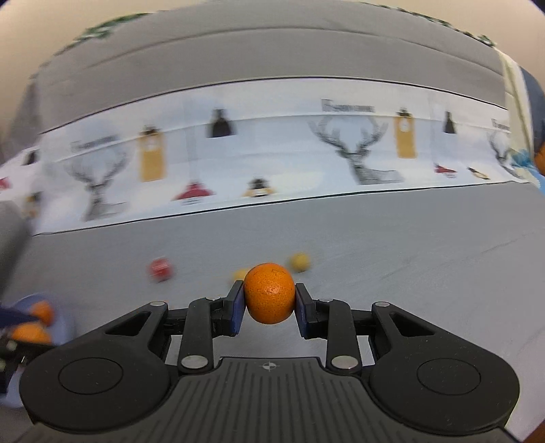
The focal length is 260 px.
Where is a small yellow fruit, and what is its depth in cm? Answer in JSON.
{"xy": [299, 262], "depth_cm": 32.3}
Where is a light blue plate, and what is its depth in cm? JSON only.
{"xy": [63, 331], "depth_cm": 21.9}
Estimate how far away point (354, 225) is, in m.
0.392
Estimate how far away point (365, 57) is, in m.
0.469
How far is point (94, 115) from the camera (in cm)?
44.9
